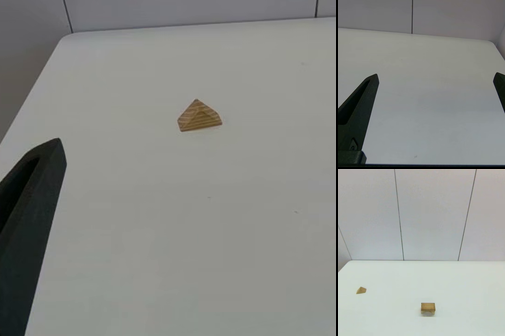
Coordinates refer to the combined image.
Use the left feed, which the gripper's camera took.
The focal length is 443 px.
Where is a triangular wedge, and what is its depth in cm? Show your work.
Pixel: (199, 116)
Edges: (178, 117), (215, 111)
Span in pixels = √((215 − 178)² + (117 − 111)²) = 37 px
True span ≈ 4.3 cm
Depth = focal length × true span ÷ span in pixels = 443 × 4.3 ÷ 37 = 51.5 cm
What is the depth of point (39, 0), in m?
0.69
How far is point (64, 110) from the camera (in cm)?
54.3
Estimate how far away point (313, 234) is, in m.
0.38
